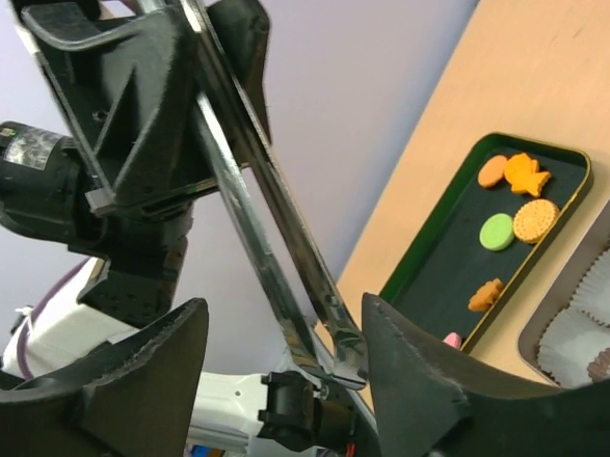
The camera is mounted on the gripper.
Would tapping the tan round cookie near (535, 218) from the right move it closer to the middle of the image?
Yes.
If y counts upward from the bottom of the image, does max(y of the paper cup near (574, 340), y of the tan round cookie near (535, 218)) equal the y of the paper cup near (574, 340)?
No.
Which way does the paper cup near (574, 340) travel if it's shoved inward, toward the photo's middle, right or left?
Left.
Suppose the image is cut in two down the middle and only the right piece is saved. Is the tan round cookie near (535, 218) in the saved piece?
Yes.
If this image is rotated 90 degrees clockwise, would the paper cup near (574, 340) end up above or below the gripper?
Below.
